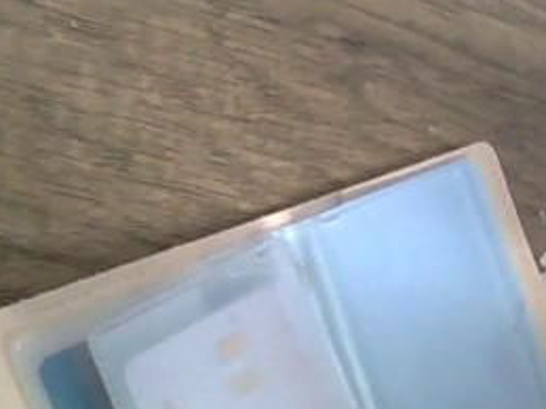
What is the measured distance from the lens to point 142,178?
18.0cm

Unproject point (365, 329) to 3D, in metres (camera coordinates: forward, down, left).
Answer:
(0.194, 0.030, -0.022)

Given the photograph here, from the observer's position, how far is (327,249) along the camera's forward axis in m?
0.192

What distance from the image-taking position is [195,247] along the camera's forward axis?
181 millimetres

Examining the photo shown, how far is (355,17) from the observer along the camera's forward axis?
0.224 metres

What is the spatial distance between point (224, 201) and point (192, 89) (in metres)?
0.027

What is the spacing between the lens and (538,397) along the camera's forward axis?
22.5 cm

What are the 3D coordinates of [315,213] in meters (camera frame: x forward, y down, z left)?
(0.195, 0.002, -0.010)

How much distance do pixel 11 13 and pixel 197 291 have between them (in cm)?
6.8

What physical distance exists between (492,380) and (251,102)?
0.096m

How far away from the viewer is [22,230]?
0.164m

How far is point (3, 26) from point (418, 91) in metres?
0.112

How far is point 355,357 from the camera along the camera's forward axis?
19.0 centimetres

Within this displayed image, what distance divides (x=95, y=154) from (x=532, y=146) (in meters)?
0.140

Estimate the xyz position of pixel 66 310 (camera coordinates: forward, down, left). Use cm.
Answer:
(16.1, 2.1, 4.0)

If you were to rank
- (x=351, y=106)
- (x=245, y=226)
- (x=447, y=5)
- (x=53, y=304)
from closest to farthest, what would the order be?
(x=53, y=304)
(x=245, y=226)
(x=351, y=106)
(x=447, y=5)

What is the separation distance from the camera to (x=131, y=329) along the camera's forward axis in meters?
0.159

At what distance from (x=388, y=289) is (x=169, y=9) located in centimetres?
8.3

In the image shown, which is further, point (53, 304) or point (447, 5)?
point (447, 5)

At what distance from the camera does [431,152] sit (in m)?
0.229

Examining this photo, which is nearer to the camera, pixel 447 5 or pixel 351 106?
pixel 351 106

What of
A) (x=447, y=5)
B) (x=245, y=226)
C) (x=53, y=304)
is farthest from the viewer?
(x=447, y=5)
